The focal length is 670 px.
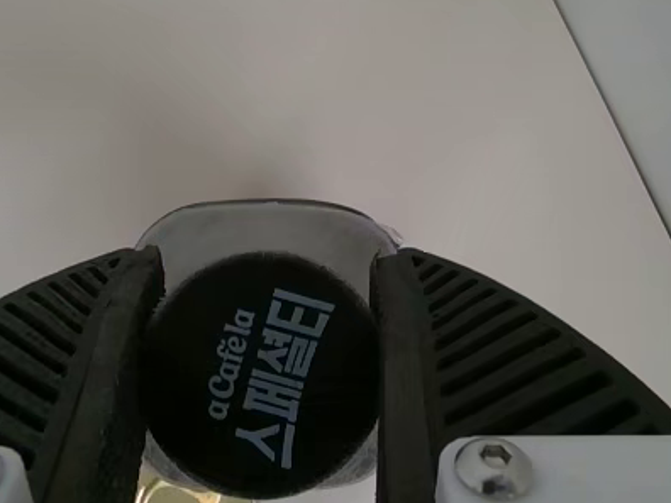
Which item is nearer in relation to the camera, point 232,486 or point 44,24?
point 232,486

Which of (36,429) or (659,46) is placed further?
(659,46)

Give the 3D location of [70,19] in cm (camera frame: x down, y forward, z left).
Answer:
(-9.5, 26.5, 10.9)

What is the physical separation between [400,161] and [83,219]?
0.13 m

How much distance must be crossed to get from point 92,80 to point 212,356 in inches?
8.06

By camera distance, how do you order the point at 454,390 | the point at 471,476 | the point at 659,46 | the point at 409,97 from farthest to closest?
1. the point at 409,97
2. the point at 659,46
3. the point at 454,390
4. the point at 471,476

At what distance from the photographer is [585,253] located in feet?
0.93

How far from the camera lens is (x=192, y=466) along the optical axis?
9.9 cm

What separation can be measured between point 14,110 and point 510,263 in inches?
8.35

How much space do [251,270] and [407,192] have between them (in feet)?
0.61

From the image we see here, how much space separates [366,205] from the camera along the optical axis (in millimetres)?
274

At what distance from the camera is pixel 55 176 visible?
0.26m

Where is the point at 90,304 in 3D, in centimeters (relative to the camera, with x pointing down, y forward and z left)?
(0.8, 9.9, 3.7)

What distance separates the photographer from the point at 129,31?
0.27 metres

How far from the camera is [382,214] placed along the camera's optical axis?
0.28 meters

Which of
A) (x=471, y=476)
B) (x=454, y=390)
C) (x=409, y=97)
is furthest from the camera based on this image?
(x=409, y=97)

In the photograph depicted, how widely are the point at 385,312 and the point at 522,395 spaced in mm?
25

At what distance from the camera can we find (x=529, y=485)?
0.205 ft

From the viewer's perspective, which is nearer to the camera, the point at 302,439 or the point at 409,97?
the point at 302,439

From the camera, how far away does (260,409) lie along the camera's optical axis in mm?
97

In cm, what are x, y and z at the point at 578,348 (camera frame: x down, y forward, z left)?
(1.2, 8.7, -3.1)

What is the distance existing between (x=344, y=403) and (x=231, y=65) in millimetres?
204

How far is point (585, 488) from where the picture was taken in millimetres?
62
